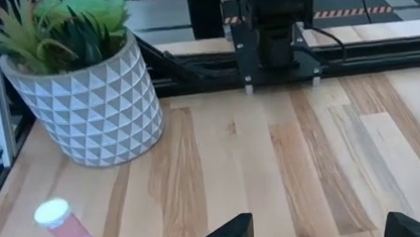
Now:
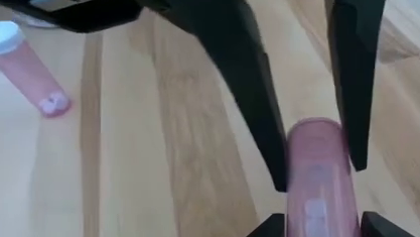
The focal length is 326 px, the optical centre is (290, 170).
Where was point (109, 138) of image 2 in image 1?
out of view
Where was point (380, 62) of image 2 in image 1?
[339, 234]
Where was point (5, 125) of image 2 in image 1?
out of view
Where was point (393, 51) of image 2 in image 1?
[351, 224]
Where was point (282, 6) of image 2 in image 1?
[272, 165]
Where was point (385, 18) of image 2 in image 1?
[352, 187]
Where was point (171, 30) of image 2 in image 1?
[182, 180]
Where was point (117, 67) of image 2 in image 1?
[135, 212]
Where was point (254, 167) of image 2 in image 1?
out of view
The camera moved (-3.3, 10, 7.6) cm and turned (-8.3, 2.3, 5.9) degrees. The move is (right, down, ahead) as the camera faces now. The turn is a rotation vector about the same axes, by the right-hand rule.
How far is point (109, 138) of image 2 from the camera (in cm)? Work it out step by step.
Same point in image 1: out of view, so can't triangulate
Depth by eye ≈ 22.8 cm
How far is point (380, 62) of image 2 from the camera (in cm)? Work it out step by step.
Same point in image 1: (339, 234)
Lens distortion: small
With the camera's turn undone = (339, 234) rotated by (8.3, -2.3, -5.9) degrees = (329, 181)
Shift in y = 181 - 62 = 119 px
Pixels from centre = 181 - 170 = 11 px
Depth = (focal length × move down - pixels from centre × move ahead) / shift = (326 × 10 - 11 × 7.6) / 119 = (3260 - 83.6) / 119 = 3176.4 / 119 = 26.7 cm
